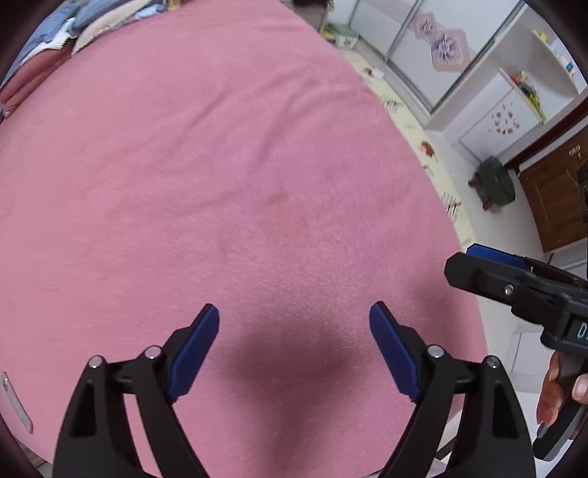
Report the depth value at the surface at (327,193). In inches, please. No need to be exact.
Around 11 in.
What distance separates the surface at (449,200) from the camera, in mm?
1009 mm.
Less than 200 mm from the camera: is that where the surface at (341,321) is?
No
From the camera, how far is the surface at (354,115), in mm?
Roughly 343 mm.
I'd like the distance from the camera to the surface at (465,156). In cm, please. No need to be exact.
Maybe 115 cm.
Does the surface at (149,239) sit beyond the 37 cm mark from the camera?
No
